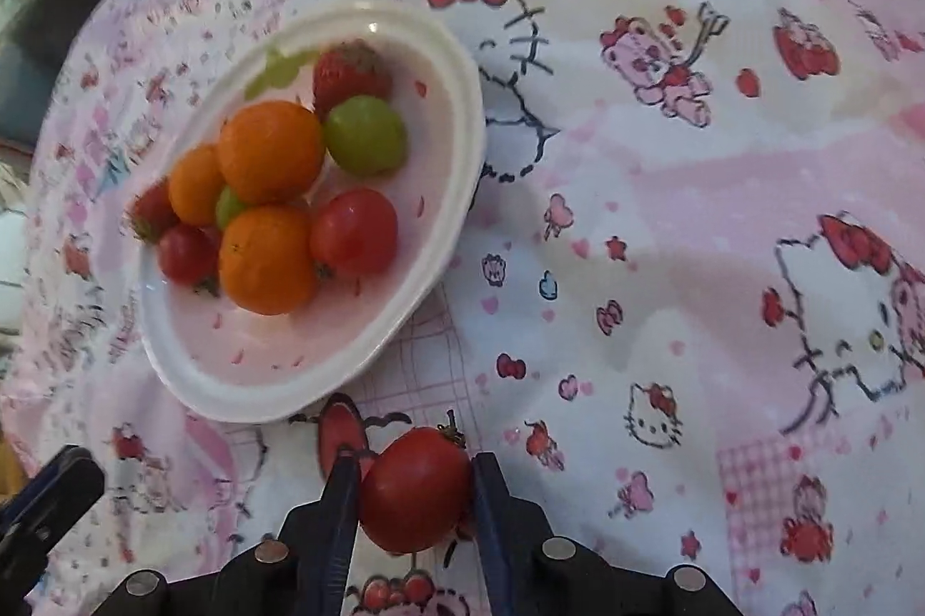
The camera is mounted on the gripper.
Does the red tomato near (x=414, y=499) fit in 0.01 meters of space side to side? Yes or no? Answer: No.
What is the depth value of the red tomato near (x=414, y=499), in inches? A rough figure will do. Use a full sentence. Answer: The distance from the camera to the red tomato near (x=414, y=499) is 4 inches.
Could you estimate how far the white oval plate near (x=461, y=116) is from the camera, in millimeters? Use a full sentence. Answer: The estimated depth of the white oval plate near (x=461, y=116) from the camera is 129 millimeters.
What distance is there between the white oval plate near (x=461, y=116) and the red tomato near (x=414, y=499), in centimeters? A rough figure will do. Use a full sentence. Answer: The distance separating the white oval plate near (x=461, y=116) and the red tomato near (x=414, y=499) is roughly 12 centimeters.
